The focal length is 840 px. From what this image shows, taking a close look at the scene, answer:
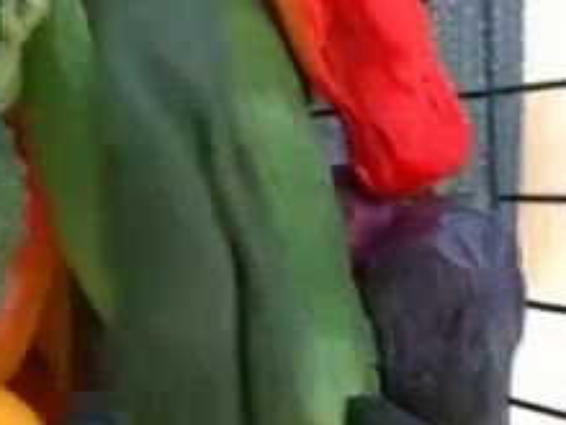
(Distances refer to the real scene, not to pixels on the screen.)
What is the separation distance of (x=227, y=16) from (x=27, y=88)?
0.156ft

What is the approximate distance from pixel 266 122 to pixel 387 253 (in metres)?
0.047

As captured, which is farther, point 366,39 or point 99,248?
point 366,39

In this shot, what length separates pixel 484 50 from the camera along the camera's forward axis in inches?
13.71

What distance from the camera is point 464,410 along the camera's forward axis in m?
0.214

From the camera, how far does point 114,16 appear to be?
157 mm

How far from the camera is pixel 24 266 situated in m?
0.171

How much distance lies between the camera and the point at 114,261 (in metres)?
0.160

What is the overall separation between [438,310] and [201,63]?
0.082m

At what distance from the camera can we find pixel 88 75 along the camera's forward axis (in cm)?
15.5

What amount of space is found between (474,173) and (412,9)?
162mm

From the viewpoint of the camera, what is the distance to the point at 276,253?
17.6 centimetres

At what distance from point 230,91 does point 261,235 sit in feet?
0.101

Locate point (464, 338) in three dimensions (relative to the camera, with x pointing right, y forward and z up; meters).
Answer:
(0.043, 0.205, -0.031)

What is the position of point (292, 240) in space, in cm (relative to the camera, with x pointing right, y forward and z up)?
(0.1, 18.6, -0.6)

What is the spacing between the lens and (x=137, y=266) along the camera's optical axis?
0.159 meters

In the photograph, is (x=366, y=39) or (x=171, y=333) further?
(x=366, y=39)

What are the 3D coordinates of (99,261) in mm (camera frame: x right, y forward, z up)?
(-37, 161, -10)

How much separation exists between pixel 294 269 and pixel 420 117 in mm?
49

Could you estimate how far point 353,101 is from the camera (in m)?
0.202
